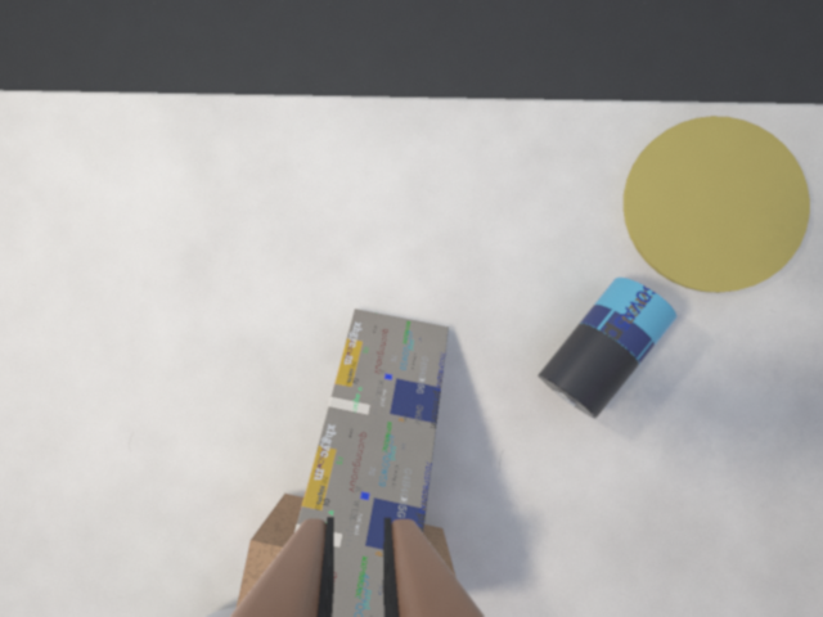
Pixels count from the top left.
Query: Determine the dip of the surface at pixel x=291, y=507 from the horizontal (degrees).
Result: around 90 deg
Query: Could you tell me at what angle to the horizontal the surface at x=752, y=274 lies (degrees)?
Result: around 0 deg
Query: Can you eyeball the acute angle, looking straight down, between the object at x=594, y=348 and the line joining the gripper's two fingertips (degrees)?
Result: around 51 deg
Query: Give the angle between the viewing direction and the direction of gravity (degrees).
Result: around 4 deg
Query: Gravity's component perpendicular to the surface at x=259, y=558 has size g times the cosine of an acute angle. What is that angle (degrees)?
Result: around 0 deg
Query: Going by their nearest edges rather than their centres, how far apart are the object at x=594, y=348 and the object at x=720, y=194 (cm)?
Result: around 1.9 cm
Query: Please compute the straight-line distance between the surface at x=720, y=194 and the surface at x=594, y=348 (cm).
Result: around 11.0 cm
